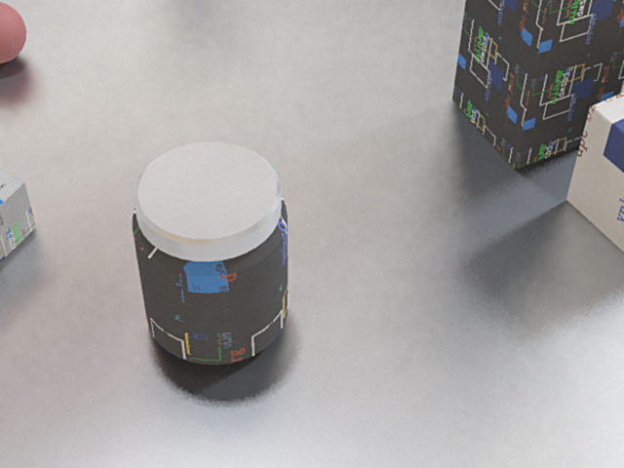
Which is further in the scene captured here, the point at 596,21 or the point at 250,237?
the point at 596,21

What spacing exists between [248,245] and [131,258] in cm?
13.0

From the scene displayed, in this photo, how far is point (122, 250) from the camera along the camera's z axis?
24.13 inches

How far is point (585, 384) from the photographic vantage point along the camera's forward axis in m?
0.554

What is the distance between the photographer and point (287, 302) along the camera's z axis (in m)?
0.567

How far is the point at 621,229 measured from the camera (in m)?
0.609

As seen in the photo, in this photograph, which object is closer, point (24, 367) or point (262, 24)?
point (24, 367)

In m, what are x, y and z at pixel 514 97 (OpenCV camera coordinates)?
(0.118, -0.079, 0.634)

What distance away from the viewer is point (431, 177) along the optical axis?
2.151ft

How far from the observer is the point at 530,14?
0.591 m

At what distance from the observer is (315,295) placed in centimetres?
59.2

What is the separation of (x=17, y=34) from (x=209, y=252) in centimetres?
29.1

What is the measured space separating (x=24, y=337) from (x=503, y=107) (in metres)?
0.305

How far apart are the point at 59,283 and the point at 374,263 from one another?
0.570 ft

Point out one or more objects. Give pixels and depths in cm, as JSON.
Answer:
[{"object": "jar", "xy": [212, 252], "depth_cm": 49.5}]

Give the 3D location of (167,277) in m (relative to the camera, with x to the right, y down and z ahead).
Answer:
(-0.068, 0.020, 0.510)

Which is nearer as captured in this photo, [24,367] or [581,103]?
[24,367]

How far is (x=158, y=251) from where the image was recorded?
1.665 feet
